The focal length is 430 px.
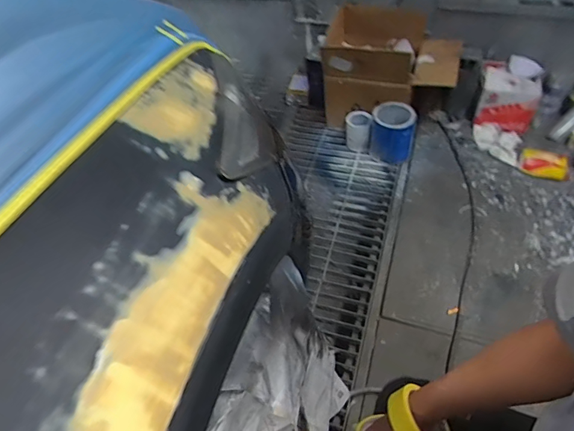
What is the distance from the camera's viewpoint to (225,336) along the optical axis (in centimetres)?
55.1

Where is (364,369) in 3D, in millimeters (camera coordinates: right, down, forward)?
(228, 454, 1264)

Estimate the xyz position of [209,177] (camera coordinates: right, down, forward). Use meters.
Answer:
(-0.107, -0.053, 0.590)

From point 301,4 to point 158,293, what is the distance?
1472 millimetres

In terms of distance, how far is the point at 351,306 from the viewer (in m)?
1.367

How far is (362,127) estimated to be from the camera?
1.646m

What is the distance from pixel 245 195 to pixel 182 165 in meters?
0.100

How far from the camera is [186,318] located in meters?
0.471

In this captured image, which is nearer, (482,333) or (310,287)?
(482,333)

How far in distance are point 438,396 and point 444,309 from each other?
0.826m

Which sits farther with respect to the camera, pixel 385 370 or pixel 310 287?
pixel 310 287

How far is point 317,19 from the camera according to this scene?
1652 millimetres

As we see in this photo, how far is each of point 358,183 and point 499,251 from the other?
545 millimetres

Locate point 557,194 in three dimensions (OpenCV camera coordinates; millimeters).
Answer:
(907, -70, 1440)

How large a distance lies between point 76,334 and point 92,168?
0.643 ft

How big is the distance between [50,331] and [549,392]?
0.532 metres

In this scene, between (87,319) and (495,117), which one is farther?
(495,117)

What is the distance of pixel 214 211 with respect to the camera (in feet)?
1.852

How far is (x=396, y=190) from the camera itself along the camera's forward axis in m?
1.608

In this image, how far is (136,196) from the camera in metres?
0.515

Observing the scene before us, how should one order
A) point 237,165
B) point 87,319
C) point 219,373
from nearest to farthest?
1. point 87,319
2. point 219,373
3. point 237,165

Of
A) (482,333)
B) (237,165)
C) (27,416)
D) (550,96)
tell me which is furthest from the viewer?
(550,96)

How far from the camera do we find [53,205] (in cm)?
45.6
